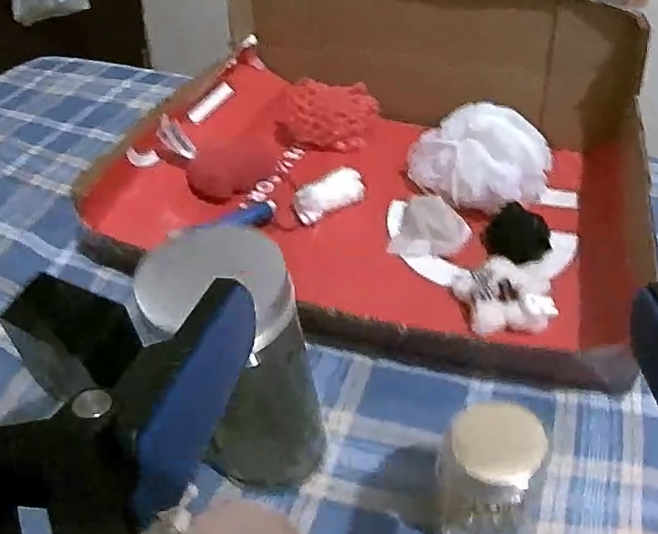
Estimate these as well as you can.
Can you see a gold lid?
Yes.
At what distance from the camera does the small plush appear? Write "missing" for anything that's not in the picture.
Roughly 328 mm.
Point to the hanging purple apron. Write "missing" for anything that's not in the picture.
missing
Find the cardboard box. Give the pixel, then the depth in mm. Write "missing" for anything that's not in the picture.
<444, 32>, 433 mm
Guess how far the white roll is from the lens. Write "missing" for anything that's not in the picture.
Roughly 398 mm.
